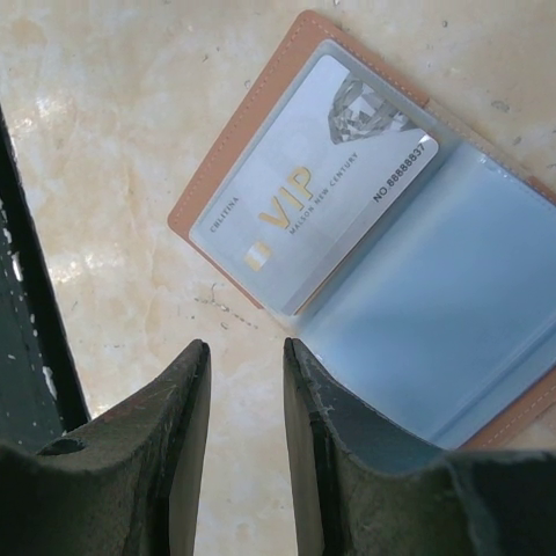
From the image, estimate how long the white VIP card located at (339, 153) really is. about 3.5 inches
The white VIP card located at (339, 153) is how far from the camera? about 7.2 inches
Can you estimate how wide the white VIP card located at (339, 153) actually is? about 2.1 inches
